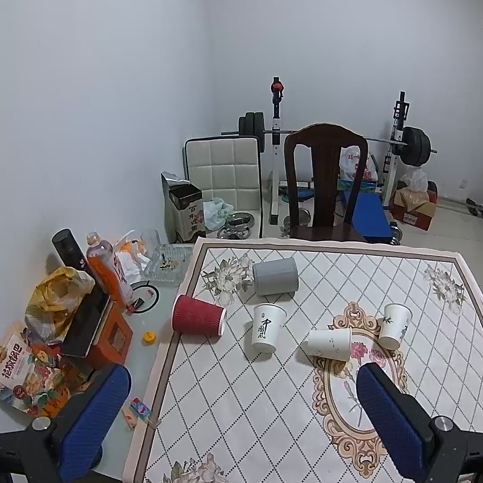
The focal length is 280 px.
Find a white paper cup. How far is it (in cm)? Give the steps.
Pixel: (329, 344)
Edge pixels: (325, 358), (326, 329)
Size in the image = sqrt((326 - 325)**2 + (358 - 329)**2) = 29 px
True size ~ 5.9 cm
Depth = focal length * true size / size in the image = 280 * 5.9 / 29 = 57.0 cm
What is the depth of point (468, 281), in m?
0.67
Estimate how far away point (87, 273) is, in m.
0.59
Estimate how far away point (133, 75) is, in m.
0.77
